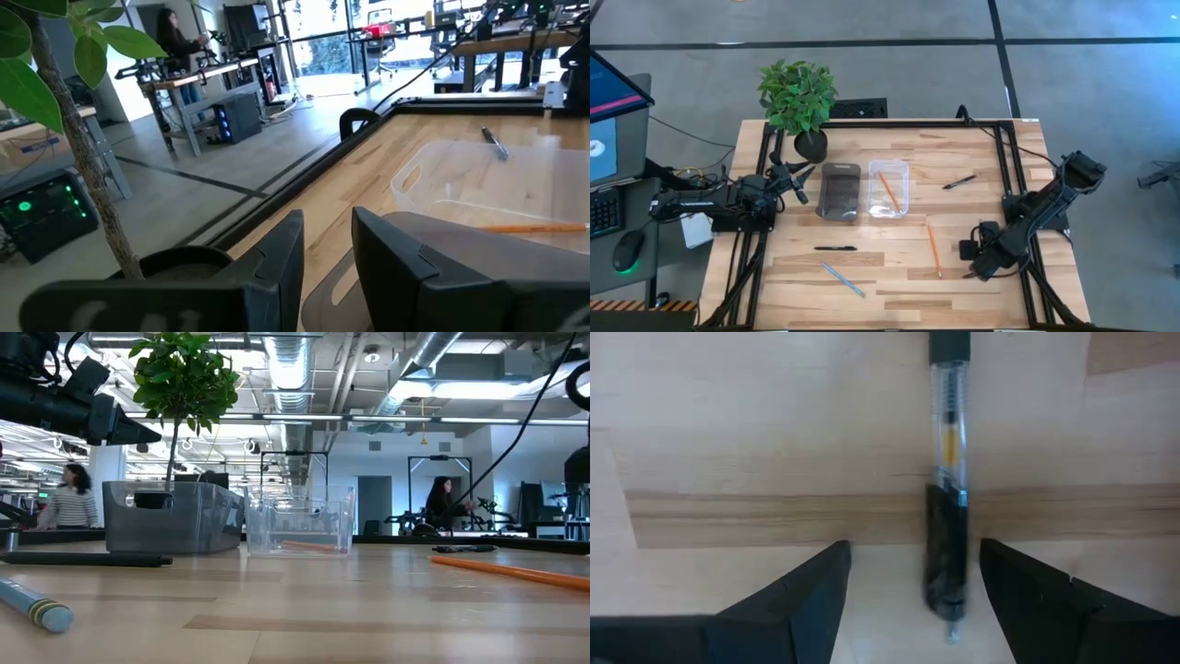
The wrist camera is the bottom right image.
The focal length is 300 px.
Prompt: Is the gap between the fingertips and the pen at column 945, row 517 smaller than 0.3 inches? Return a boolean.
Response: false

